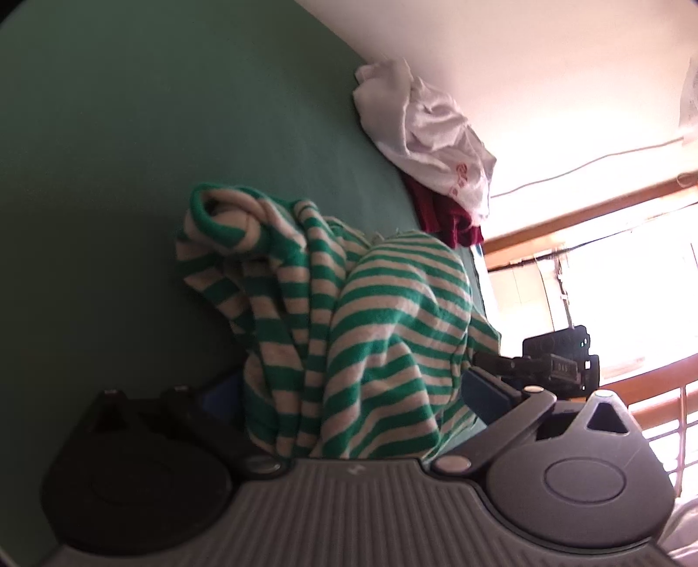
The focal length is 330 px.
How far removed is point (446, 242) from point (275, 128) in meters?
0.303

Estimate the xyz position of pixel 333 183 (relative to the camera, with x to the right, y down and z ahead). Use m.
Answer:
(-0.022, -0.091, 0.264)

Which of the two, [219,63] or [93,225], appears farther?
[219,63]

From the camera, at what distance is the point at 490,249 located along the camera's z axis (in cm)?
150.0

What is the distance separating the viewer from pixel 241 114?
19.0 centimetres

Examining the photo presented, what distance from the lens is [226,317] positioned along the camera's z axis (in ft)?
0.486

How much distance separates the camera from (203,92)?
0.164 m

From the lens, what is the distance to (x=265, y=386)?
0.415ft

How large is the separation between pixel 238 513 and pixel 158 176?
5.95 inches

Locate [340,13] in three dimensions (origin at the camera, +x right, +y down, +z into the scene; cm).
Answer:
(-2.8, -42.2, 35.8)

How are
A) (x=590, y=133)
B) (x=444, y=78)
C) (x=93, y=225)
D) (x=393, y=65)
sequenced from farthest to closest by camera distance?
(x=590, y=133), (x=444, y=78), (x=393, y=65), (x=93, y=225)

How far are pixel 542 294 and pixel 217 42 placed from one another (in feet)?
8.935

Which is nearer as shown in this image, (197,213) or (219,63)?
(197,213)

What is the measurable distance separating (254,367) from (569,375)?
290mm

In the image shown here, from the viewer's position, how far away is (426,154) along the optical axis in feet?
1.246

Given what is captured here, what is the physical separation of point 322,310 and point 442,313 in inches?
3.00

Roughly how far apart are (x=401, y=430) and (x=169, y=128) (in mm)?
191

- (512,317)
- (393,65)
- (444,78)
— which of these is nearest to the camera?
(393,65)

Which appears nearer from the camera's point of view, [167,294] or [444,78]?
[167,294]

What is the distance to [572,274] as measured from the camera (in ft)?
7.049

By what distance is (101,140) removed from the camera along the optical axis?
0.104 metres

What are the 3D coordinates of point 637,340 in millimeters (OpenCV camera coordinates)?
(2203, 387, 1851)

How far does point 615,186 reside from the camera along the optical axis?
1003 mm
